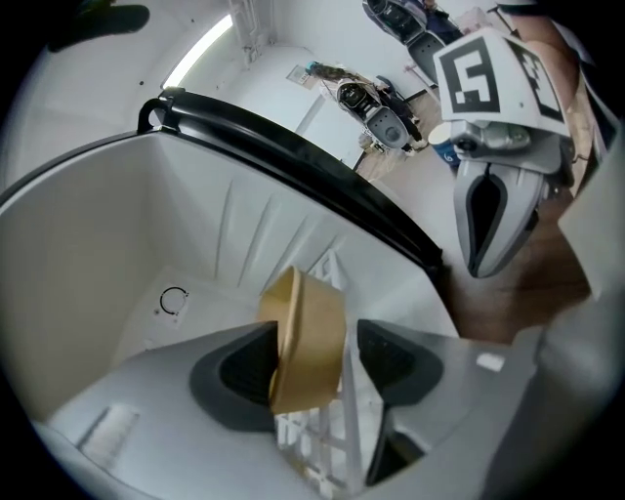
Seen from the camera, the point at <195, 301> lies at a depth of 196 millimeters.
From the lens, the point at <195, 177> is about 117 millimeters away.
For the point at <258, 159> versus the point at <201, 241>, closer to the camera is the point at <258, 159>.
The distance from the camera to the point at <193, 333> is 165 millimeters.
